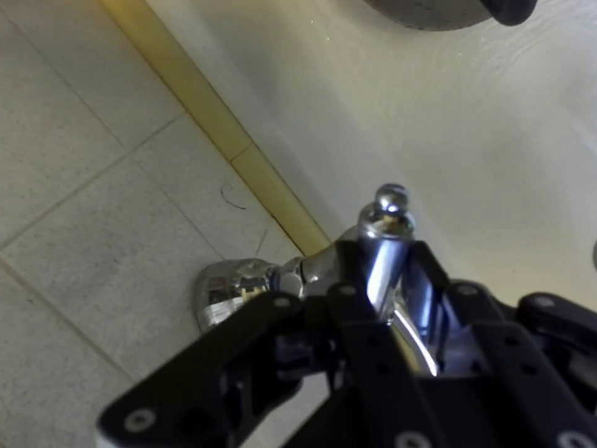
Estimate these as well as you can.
Operator: i need the depth for the spot at pixel 27,266
Robot: 18.5cm.
Operator: At what distance from the camera does the spot at pixel 234,217 appear?
Robot: 33.5cm.
Operator: Find the depth of the spot at pixel 430,208.
Robot: 53.6cm.
Operator: Find the depth of the spot at pixel 254,79.
Robot: 39.2cm.
Operator: What's the depth of the spot at pixel 579,36 in this frame?
Robot: 43.3cm.
Operator: Find the depth of the spot at pixel 292,102.
Robot: 46.3cm.
